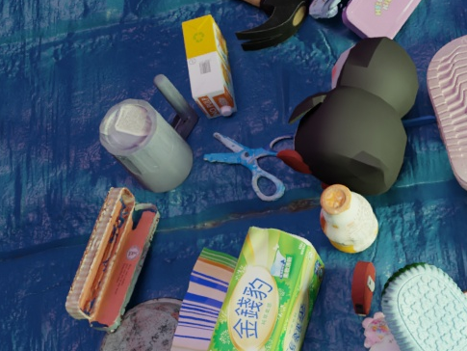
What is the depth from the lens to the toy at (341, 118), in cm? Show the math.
Opposite edges: (373, 37), (335, 184)
Physical span across the line of sight ≈ 17.8 cm
Span in pixels = √((373 − 335)² + (184 − 37)²) = 152 px
Focal length ≈ 880 px
Distance = focal length × physical span ÷ span in pixels = 880 × 17.8 ÷ 152 = 103.1 cm
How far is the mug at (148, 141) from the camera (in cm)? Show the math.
Opposite edges: (116, 103), (181, 183)
Physical span across the line of sight ≈ 13.1 cm
Span in pixels = √((181 − 116)² + (183 − 103)²) = 103 px
Distance = focal length × physical span ÷ span in pixels = 880 × 13.1 ÷ 103 = 111.9 cm
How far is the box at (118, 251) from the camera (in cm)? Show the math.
Opposite edges: (128, 188), (78, 319)
Physical span across the line of sight ≈ 17.2 cm
Span in pixels = √((128 − 78)² + (319 − 188)²) = 140 px
Distance = focal length × physical span ÷ span in pixels = 880 × 17.2 ÷ 140 = 108.1 cm
